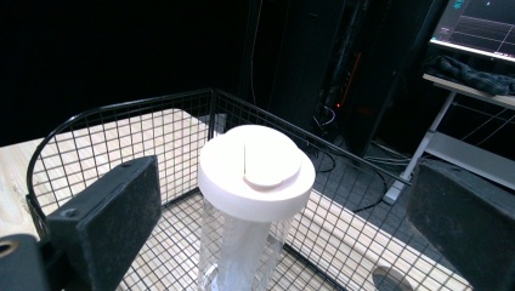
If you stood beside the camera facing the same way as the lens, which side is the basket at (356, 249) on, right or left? right
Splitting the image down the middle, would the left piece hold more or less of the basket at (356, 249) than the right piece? less
